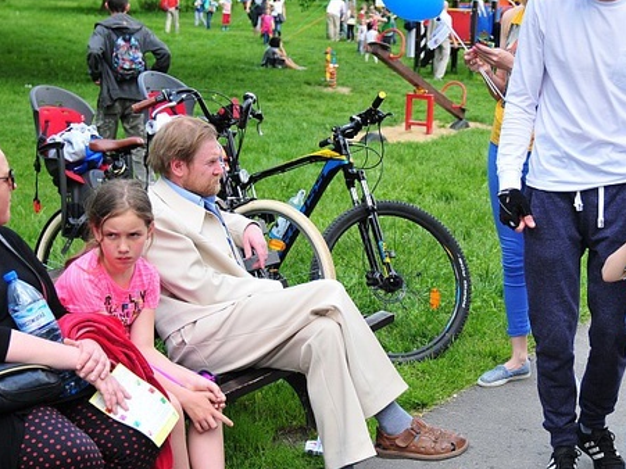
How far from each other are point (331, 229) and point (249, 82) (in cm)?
1572

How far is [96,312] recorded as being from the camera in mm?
3658

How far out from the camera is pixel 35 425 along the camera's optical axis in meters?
3.23

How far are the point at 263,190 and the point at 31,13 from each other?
31.4 meters

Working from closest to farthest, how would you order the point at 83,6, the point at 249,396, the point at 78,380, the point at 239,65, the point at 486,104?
the point at 78,380
the point at 249,396
the point at 486,104
the point at 239,65
the point at 83,6

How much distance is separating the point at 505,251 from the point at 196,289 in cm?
165

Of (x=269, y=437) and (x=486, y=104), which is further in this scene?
(x=486, y=104)

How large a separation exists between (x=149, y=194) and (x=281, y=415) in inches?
44.3

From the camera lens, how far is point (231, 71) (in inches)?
913

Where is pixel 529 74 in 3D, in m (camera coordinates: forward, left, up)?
(3.98, -0.80, 0.59)

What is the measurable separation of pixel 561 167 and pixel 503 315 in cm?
244

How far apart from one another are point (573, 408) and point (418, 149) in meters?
8.23

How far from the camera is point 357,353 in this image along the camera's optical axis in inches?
158

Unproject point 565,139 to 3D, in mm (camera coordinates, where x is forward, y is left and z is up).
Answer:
(3896, -915, 345)

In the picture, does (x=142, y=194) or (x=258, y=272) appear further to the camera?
(x=258, y=272)

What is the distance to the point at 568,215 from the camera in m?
3.93

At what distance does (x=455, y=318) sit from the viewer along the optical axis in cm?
563

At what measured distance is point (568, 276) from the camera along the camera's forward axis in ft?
13.0

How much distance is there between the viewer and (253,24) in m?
38.7

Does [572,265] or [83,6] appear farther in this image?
[83,6]

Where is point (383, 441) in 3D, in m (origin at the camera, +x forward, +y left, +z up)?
(4.33, -0.28, -0.82)

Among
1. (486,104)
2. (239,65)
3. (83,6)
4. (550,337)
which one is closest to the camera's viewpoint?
(550,337)

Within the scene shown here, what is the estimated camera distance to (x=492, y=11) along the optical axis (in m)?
22.7
